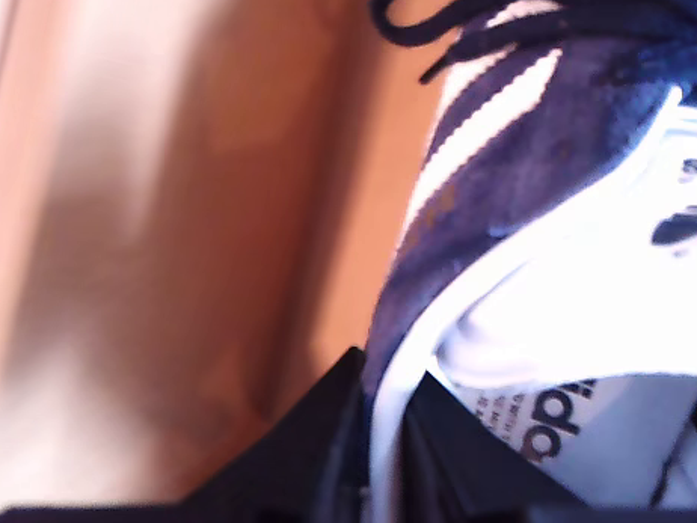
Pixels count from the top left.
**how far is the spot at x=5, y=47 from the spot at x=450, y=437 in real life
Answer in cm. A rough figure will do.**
30 centimetres

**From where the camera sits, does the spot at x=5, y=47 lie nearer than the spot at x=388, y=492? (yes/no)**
no

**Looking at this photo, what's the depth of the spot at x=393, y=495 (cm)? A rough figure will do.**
11 centimetres

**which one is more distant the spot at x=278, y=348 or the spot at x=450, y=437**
the spot at x=278, y=348

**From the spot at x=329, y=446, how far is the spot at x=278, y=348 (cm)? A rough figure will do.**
9 centimetres

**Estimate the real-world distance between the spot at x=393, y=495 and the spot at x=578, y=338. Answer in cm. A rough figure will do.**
4 centimetres

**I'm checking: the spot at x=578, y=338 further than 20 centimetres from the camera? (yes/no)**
no

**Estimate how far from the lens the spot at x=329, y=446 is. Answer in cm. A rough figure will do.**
9 centimetres

